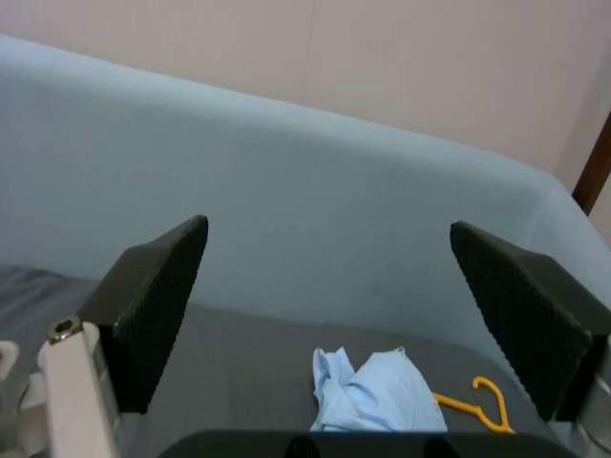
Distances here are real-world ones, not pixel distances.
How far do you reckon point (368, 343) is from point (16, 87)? About 83.2 centimeters, straight-line.
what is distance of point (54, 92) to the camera It's 61.5 centimeters away.
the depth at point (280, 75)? Close to 75.0 centimeters.
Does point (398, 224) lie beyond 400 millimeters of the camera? Yes
